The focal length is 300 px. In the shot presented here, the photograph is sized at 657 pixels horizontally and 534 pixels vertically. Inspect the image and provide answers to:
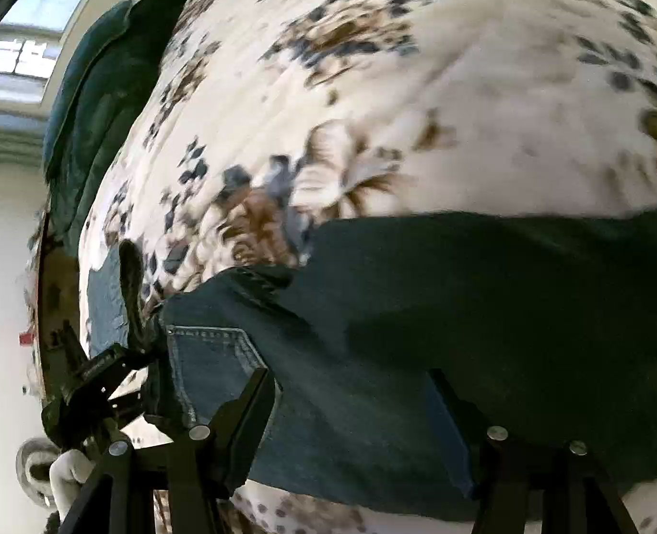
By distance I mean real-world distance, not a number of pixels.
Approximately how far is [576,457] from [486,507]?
3.0 centimetres

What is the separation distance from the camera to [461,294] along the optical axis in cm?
12.9

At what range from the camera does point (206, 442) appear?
0.064 meters

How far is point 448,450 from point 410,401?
0.209 ft

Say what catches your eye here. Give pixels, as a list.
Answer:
- dark green pillow (105,83)
- back pocket (210,356)
- floral bedspread (397,92)

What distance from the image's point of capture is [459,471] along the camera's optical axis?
0.189ft

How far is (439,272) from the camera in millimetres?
138

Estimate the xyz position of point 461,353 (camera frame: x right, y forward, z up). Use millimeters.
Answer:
(63, 123, -40)

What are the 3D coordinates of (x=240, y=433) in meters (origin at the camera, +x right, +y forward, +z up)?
(-0.026, 0.071, -0.047)

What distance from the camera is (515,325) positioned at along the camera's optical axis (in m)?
0.113

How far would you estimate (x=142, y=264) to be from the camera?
1.400 ft

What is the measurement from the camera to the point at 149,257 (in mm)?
409

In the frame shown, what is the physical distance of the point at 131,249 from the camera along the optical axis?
1.477 feet

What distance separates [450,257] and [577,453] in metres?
0.108

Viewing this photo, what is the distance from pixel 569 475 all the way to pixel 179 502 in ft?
0.296
